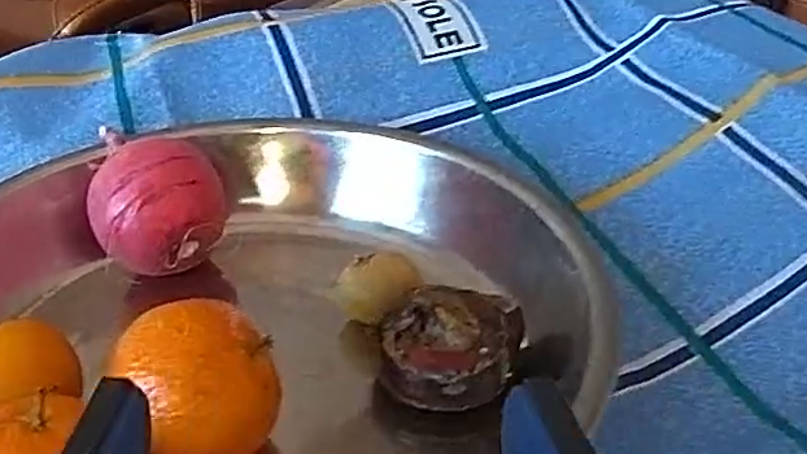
Query: If one arm comes in from the left edge of the photo and another from the right, which arm is nearer to the pink fruit at pixel (157,205), right or left?
Result: left
Query: Poking the pink fruit at pixel (157,205) so it moves toward the image's vertical centre line: right or left side?
Result: left
Query: If the camera swivels sideways, in which direction, left or right, is the steel bowl at pixel (572,282) lost before it is ever centred?
Result: left
